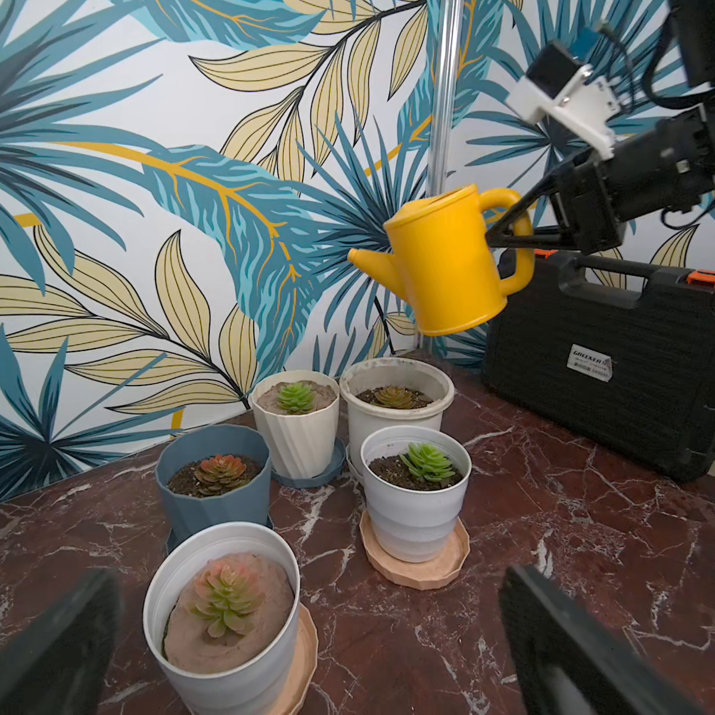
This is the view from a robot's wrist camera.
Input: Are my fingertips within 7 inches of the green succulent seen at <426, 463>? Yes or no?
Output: No.
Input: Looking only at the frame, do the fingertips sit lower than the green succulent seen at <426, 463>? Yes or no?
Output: Yes.
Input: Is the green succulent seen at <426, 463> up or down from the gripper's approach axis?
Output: Down.
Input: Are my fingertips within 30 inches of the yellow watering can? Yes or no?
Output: Yes.
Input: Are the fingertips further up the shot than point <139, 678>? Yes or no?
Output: Yes.
